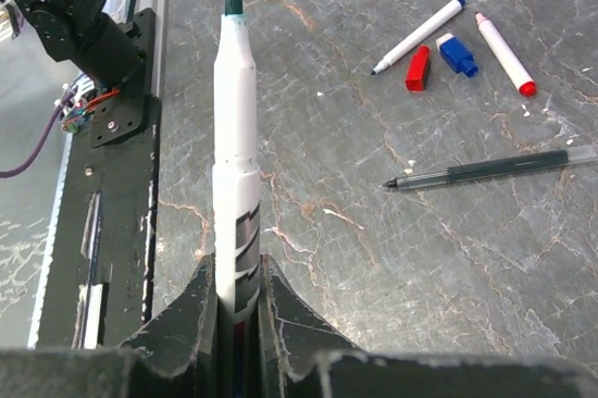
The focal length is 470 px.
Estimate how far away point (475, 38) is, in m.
0.336
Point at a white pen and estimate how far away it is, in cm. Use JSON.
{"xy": [445, 14], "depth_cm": 35.1}
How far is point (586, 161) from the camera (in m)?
0.259
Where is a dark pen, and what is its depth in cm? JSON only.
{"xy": [582, 154], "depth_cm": 25.8}
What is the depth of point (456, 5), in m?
0.348
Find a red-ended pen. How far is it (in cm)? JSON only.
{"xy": [508, 60], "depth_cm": 30.7}
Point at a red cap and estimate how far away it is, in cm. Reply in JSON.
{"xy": [419, 69], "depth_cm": 33.3}
